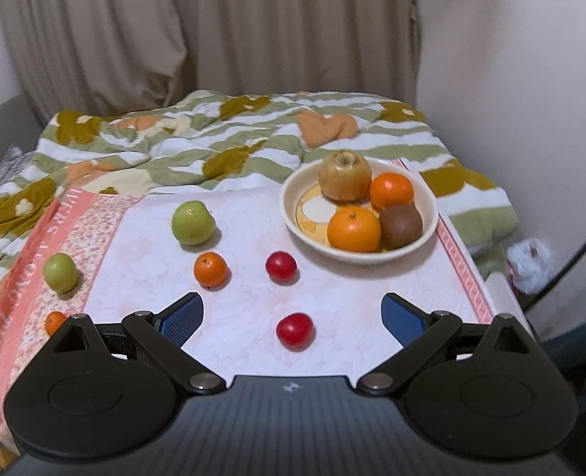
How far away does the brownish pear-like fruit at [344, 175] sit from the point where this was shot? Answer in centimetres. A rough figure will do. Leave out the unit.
36
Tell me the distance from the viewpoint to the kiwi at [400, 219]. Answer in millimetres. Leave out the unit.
305
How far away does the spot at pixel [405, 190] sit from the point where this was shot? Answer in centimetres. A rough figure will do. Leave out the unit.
34
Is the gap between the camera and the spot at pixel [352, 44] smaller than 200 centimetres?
Yes
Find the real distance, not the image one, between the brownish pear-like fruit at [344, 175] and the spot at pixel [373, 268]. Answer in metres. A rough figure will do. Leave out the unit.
0.12
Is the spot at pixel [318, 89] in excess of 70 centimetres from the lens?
Yes
